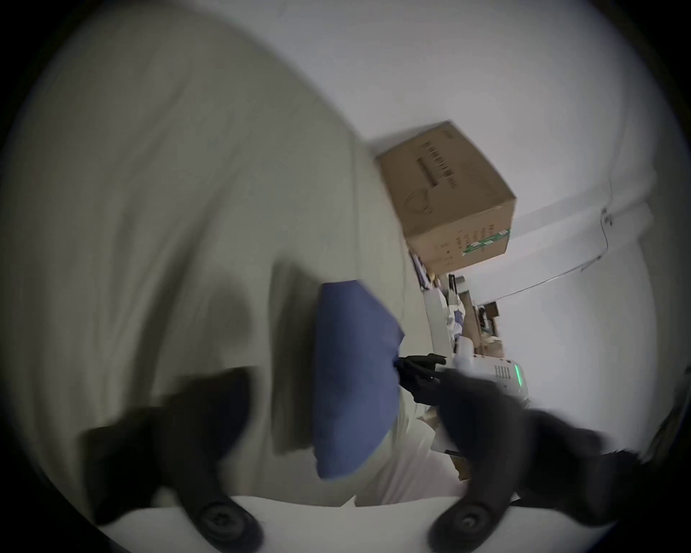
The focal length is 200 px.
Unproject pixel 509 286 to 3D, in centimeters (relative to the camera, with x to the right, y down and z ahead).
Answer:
(226.3, 13.0, 225.0)

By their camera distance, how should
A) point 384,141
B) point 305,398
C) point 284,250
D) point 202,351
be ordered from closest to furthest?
point 202,351, point 305,398, point 284,250, point 384,141

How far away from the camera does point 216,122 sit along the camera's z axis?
0.457 ft

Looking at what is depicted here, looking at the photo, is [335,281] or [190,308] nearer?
[190,308]

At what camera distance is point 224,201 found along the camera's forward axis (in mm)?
136

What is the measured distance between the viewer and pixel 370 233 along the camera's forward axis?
0.41 meters

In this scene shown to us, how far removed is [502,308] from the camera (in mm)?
2346

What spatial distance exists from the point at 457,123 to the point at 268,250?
124.1 cm

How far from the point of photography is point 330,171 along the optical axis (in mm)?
341

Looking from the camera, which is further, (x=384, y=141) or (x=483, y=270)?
(x=483, y=270)

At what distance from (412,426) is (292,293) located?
0.40 m

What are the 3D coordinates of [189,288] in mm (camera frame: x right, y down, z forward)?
(-92, 7, 98)

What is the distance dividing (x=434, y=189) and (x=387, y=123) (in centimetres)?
44.6

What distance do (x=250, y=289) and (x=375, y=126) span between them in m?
1.08

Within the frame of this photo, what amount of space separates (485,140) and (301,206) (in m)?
1.34

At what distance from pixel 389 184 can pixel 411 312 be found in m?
0.67

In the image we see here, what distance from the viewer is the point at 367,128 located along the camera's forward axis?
861mm

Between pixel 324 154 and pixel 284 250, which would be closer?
pixel 284 250

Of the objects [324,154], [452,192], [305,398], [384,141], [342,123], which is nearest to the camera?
[305,398]

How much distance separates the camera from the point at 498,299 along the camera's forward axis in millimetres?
2388

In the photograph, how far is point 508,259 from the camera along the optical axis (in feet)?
7.19

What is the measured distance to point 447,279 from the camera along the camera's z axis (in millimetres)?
1308

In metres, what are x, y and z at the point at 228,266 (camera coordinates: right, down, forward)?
(-0.081, -0.007, 0.126)
